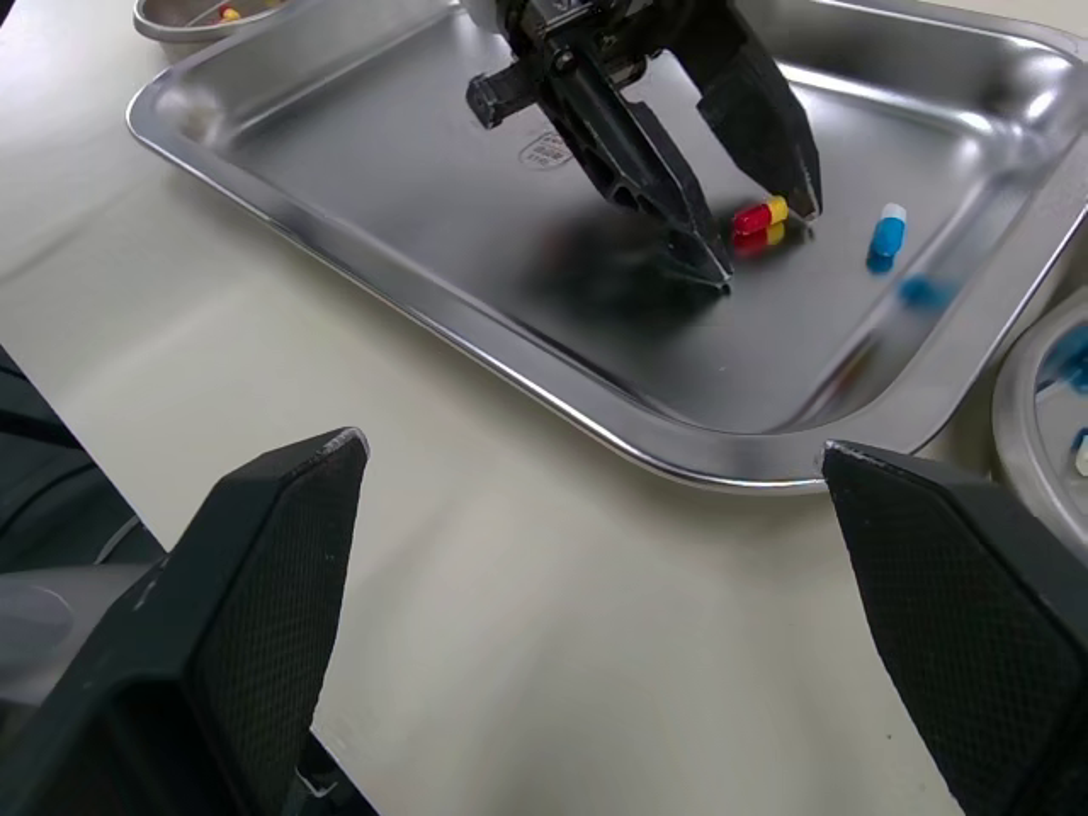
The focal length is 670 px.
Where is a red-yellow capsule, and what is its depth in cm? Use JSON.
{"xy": [753, 220], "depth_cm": 19.9}
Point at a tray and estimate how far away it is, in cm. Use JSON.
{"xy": [327, 118], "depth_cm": 28.2}
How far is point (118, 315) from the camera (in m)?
0.223
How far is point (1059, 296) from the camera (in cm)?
16.4
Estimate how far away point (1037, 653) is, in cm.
5.9
